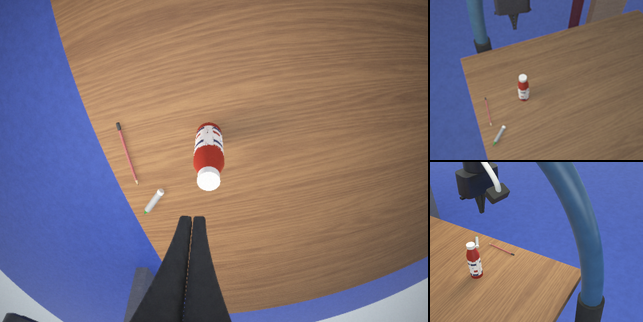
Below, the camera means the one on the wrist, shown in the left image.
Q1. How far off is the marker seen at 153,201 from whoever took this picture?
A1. I'd estimate 49.2 cm.

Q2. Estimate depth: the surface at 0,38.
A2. The depth is 100.0 cm.

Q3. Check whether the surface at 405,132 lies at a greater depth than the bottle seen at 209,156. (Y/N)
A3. Y.

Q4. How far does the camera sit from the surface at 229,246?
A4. Maybe 59.8 cm.

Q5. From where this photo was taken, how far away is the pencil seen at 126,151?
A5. I'd say 43.6 cm.

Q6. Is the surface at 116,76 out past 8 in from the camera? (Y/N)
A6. Y.

